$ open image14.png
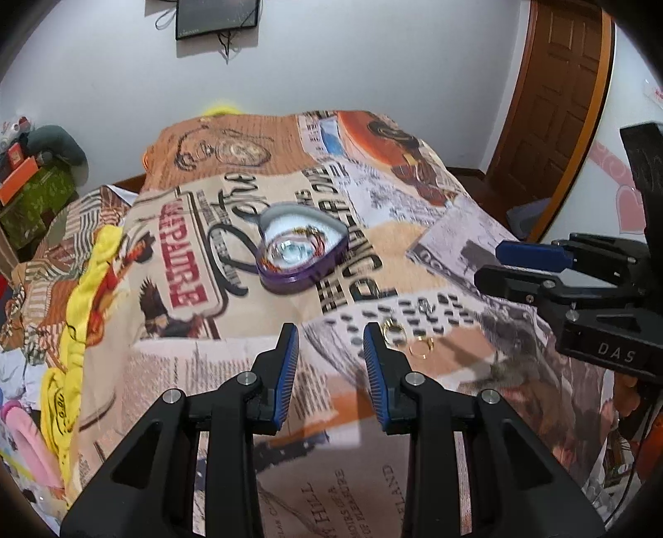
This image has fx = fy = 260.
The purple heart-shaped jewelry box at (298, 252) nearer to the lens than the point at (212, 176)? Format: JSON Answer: {"answer": true}
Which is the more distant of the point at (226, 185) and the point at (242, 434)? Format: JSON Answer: {"answer": "point at (226, 185)"}
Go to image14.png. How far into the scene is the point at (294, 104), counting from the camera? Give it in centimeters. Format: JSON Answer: {"answer_cm": 118.9}
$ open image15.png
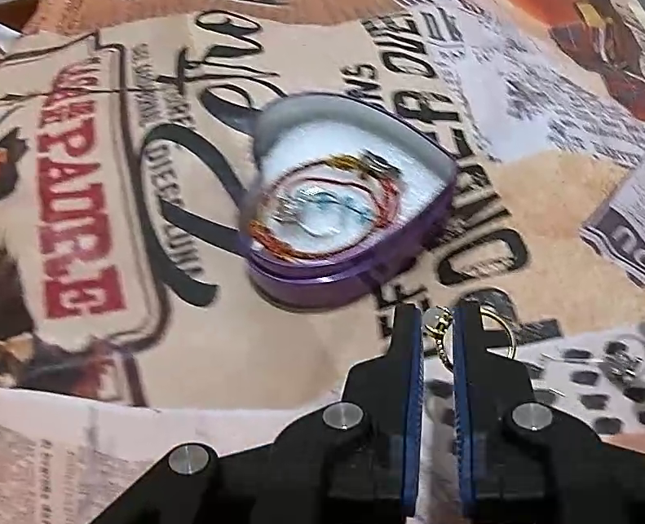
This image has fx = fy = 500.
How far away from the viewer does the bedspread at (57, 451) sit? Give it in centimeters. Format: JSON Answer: {"answer_cm": 16.3}
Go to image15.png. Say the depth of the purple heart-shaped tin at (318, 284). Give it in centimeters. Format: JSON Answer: {"answer_cm": 20.8}
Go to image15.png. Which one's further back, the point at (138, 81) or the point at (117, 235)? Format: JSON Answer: {"answer": "point at (138, 81)"}
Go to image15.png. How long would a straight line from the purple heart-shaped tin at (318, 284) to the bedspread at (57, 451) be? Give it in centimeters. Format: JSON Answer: {"answer_cm": 12.9}
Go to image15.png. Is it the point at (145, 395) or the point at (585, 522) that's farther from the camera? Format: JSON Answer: {"answer": "point at (145, 395)"}
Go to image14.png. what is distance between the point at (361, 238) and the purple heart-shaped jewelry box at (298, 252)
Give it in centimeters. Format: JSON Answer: {"answer_cm": 8.2}
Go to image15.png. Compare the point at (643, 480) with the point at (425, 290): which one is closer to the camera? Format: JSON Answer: {"answer": "point at (643, 480)"}
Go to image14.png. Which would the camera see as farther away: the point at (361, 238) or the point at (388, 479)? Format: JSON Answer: {"answer": "point at (361, 238)"}
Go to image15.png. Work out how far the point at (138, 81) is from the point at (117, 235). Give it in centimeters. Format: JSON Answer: {"answer_cm": 13.9}
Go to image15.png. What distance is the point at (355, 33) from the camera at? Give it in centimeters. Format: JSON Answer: {"answer_cm": 35.2}
